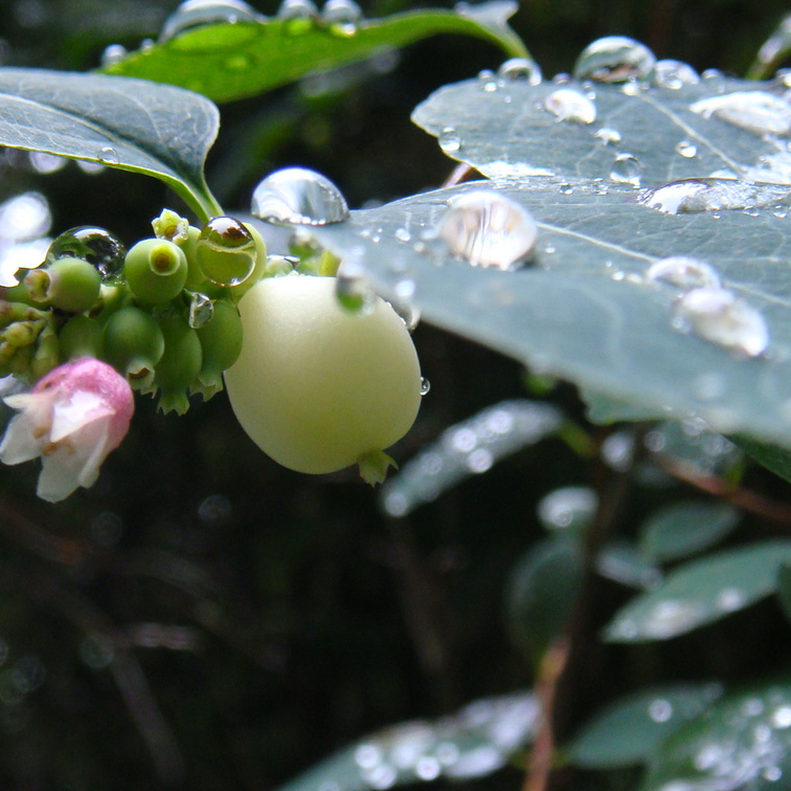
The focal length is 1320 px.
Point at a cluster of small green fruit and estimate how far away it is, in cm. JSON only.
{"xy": [134, 308], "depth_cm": 7.5}
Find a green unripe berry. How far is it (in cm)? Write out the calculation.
Position in the image: (322, 376)
Edge pixels: (245, 294), (387, 446)
Size in the image = √((387 − 245)² + (446 − 294)²) = 208 px
True size ≈ 1.1 cm
Distance from the camera = focal length × true size / size in the image = 1320 × 1.1 / 208 = 7.0 cm
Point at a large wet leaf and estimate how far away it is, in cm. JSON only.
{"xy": [724, 139], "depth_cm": 8.5}
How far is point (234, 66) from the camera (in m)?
0.10
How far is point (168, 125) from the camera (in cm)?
8.4
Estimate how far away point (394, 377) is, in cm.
7.2
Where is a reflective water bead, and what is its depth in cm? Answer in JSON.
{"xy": [488, 229], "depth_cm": 6.5}
